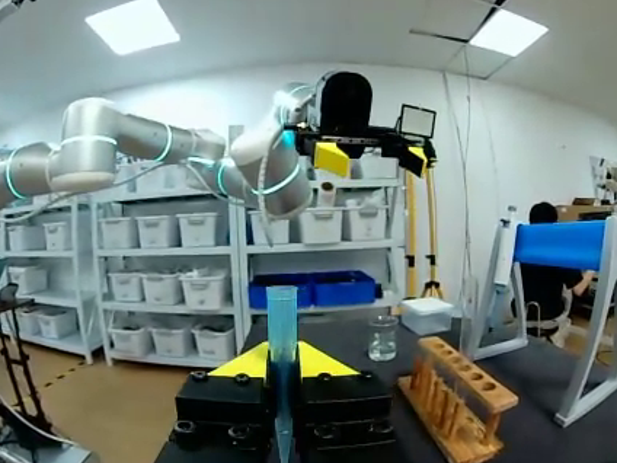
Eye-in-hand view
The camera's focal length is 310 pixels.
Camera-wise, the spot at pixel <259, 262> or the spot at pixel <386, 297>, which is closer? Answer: The spot at pixel <386, 297>.
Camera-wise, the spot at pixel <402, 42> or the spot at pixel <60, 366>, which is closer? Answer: The spot at pixel <60, 366>.
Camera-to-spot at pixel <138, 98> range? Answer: 2.55 m, roughly.
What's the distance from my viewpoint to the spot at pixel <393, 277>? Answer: Approximately 2.50 m.
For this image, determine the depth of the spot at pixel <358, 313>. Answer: Estimated at 2.33 m.
